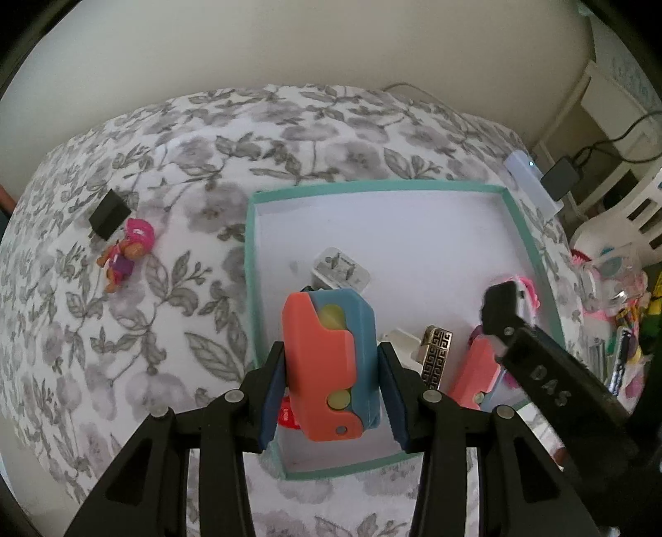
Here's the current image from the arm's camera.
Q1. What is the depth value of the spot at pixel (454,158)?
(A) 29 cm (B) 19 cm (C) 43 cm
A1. A

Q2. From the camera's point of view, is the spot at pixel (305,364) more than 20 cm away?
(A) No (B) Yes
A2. A

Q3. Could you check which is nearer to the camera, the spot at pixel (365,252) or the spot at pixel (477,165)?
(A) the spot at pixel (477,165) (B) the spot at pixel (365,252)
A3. B

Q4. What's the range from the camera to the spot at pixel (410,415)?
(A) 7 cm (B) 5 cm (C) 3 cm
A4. A

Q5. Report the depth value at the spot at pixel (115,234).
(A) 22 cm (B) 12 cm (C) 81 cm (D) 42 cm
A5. A

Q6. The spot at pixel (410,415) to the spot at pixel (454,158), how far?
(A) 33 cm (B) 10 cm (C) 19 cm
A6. A

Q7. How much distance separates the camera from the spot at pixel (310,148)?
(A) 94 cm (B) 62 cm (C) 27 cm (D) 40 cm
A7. C

